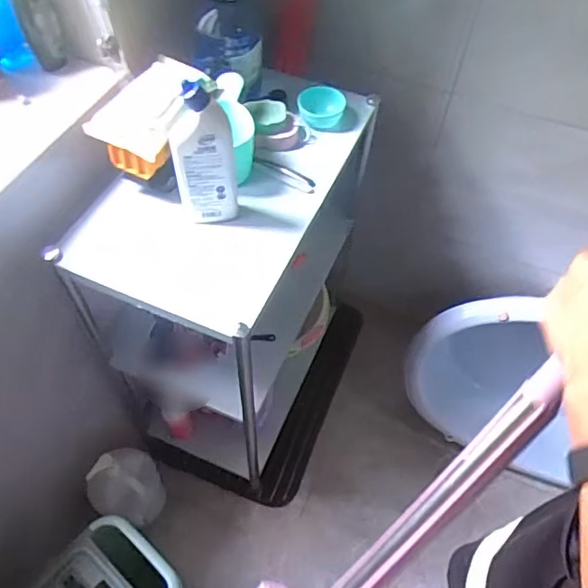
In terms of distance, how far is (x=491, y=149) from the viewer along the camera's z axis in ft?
3.78

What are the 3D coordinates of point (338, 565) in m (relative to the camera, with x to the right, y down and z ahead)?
(0.108, 0.660, 1.311)

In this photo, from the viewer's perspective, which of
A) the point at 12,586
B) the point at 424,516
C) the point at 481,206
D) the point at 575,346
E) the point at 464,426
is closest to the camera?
the point at 575,346

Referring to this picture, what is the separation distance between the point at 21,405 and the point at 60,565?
285mm

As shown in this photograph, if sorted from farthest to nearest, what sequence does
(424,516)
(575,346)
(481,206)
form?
(481,206) → (424,516) → (575,346)

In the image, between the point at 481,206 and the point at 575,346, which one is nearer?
the point at 575,346

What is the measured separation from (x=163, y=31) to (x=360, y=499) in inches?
45.88

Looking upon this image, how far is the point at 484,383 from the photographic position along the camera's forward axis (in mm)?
1453

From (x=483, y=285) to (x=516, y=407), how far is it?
1.14 m

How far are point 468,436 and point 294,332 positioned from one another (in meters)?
0.55

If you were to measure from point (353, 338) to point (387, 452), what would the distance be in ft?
1.10

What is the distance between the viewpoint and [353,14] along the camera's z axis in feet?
3.87

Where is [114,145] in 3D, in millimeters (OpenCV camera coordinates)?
(-265, -220, 801)

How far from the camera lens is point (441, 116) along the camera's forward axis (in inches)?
44.30

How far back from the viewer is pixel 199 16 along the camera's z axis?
2.877 ft

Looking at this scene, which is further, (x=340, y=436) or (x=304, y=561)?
(x=340, y=436)

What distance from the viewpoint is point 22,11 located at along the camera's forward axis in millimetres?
845

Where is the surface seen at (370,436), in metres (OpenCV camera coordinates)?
(0.209, 0.390, 1.484)

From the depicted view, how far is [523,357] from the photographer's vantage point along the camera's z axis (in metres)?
1.44

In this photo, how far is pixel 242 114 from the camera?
864 millimetres

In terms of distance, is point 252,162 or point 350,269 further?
point 350,269

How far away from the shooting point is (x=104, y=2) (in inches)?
32.50

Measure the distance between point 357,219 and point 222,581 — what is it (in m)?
0.93
